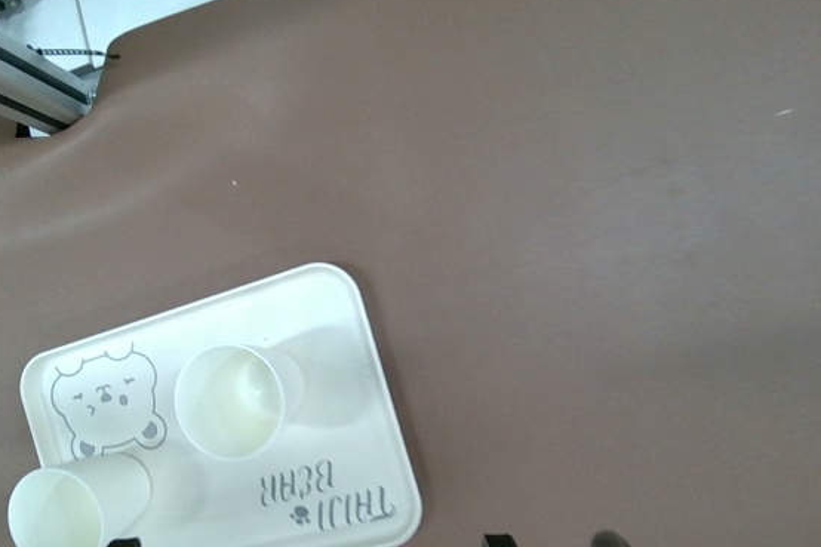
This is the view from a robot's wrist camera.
Q: If this photo were printed on thin paper and viewed from the printed side, on which side would the cup be: left or right?
A: left
Q: If the gripper must avoid moving toward the cup, should it shift right or left in the camera image?
A: right
